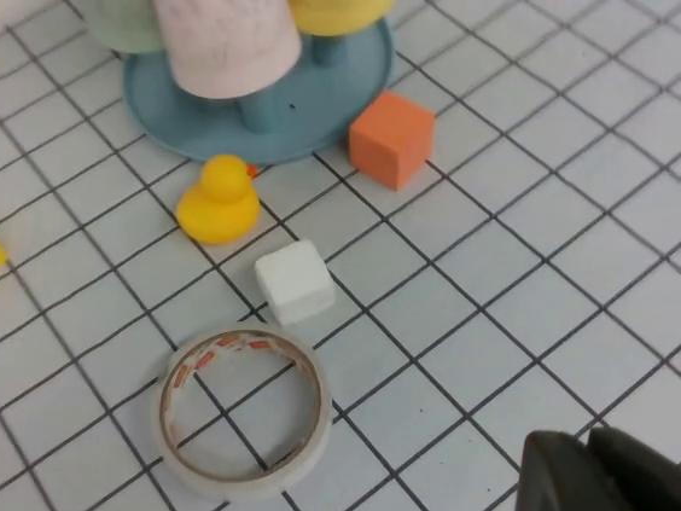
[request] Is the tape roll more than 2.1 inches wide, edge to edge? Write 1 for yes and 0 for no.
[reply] 1
